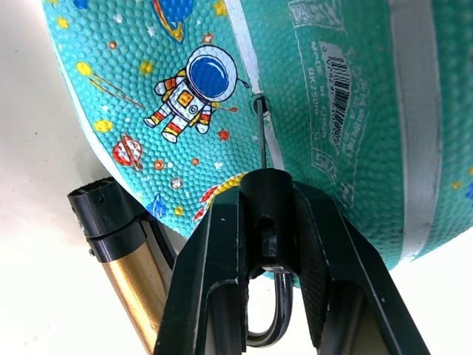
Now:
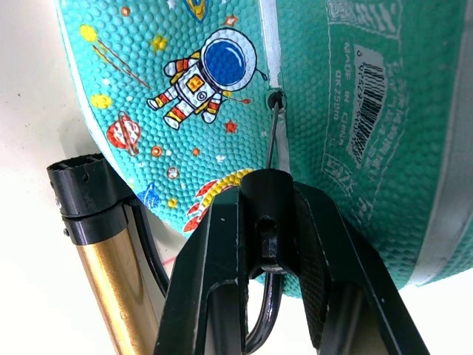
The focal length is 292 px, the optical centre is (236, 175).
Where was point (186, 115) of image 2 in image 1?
[181, 128]
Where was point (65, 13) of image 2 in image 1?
[62, 55]
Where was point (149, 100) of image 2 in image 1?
[146, 119]
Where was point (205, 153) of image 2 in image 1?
[203, 162]
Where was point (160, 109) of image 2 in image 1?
[157, 125]
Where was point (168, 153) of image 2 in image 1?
[169, 165]
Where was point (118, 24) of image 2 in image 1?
[108, 56]
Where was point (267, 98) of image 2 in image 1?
[252, 104]
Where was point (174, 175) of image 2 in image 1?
[178, 185]
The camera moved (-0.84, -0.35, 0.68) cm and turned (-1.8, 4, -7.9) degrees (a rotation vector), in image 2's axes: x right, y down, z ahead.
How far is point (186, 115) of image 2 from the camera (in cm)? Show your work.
Same point in image 1: (181, 128)
Lens distortion: small
With the camera's turn undone = (181, 128) rotated by (1.8, -4, 7.9) degrees = (167, 109)
Disparity in x = 167 - 186 = -19 px
Pixels from centre = 167 - 236 = -69 px
Depth = (focal length * move right - pixels from centre * move ahead) / disparity = (292 * (-0.84) - (-69) * 0.68) / (-19) = (-245.28 - (-46.92)) / (-19) = -198.36 / (-19) = 10.4 cm
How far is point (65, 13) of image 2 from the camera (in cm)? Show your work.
Same point in image 1: (62, 55)
Lens distortion: small
With the camera's turn undone = (62, 55) rotated by (1.8, -4, 7.9) degrees = (51, 13)
Disparity in x = 51 - 65 = -14 px
Pixels from centre = 51 - 236 = -185 px
Depth = (focal length * move right - pixels from centre * move ahead) / disparity = (292 * (-0.84) - (-185) * 0.68) / (-14) = (-245.28 - (-125.8)) / (-14) = -119.48 / (-14) = 8.5 cm
